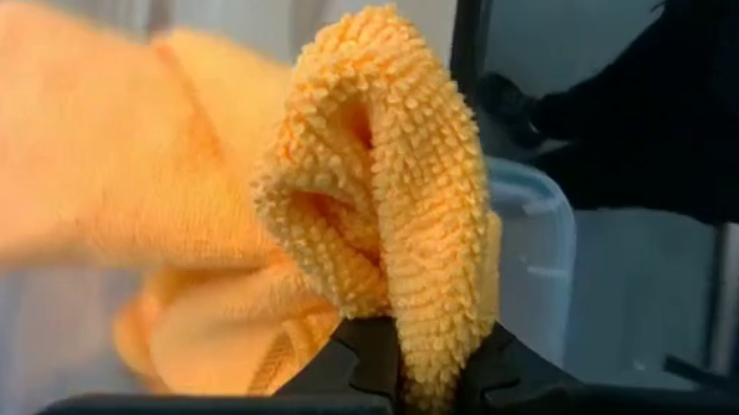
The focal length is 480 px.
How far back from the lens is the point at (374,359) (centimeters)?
Its depth is about 6.7 cm.

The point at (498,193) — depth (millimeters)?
Depth: 259 mm.

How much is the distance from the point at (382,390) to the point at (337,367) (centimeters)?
Roughly 0.8 cm.

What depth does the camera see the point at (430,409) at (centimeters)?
The camera is 7.6 cm from the point at (430,409).

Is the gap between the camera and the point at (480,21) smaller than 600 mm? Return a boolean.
True

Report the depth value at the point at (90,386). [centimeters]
Around 31.4 cm.

